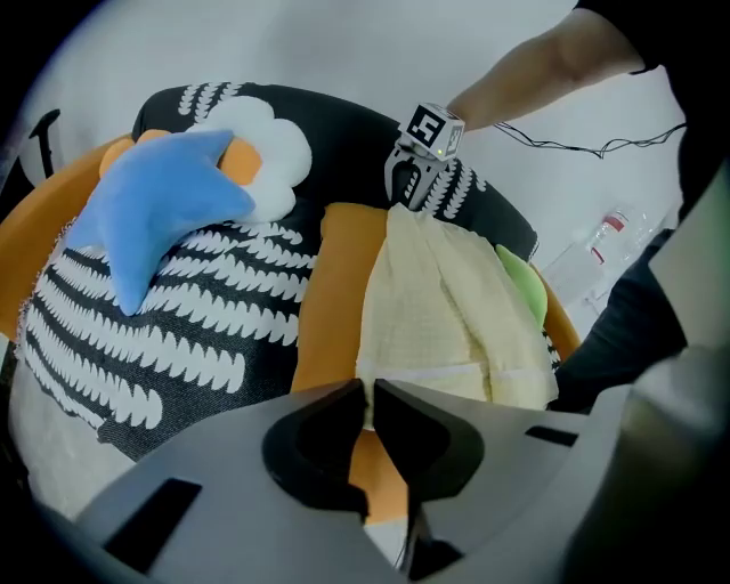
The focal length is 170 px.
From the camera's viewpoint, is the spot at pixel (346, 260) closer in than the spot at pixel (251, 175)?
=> Yep.
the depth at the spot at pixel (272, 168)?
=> 29.0 cm.
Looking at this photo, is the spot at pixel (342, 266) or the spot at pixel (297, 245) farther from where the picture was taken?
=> The spot at pixel (297, 245).
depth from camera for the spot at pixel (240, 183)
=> 27.2 cm.
